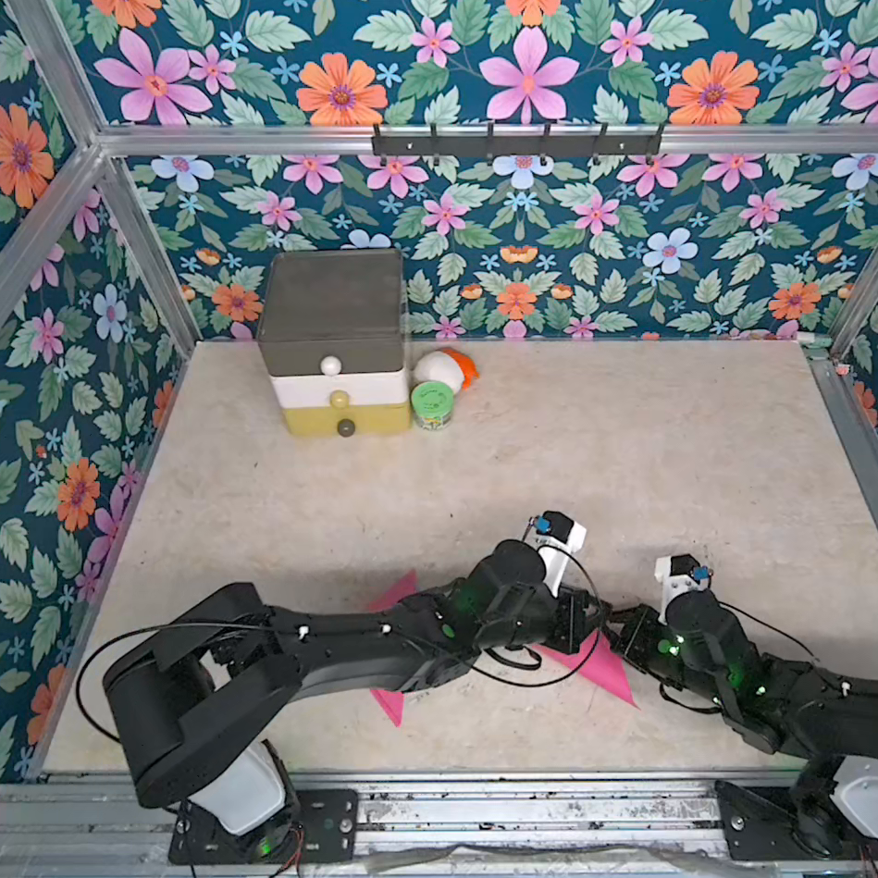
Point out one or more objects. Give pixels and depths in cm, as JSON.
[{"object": "black hook rail", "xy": [435, 146], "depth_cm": 92.5}, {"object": "orange white plush toy", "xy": [441, 364], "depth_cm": 112.1}, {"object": "small drawer cabinet", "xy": [333, 350], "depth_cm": 93.2}, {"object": "green lidded can", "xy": [433, 403], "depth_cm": 107.0}]
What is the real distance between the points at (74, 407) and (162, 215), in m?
0.327
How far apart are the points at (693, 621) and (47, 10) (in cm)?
102.3
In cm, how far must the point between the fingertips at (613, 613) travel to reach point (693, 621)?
14.1
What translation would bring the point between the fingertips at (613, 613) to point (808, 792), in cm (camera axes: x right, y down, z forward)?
15.8, 12.6, -15.0
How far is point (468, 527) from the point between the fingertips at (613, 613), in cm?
26.5
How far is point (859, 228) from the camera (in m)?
1.087
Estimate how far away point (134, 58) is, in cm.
87.6
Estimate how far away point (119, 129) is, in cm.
94.8
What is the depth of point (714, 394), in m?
1.162
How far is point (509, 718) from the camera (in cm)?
82.5
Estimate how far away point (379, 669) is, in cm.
56.3
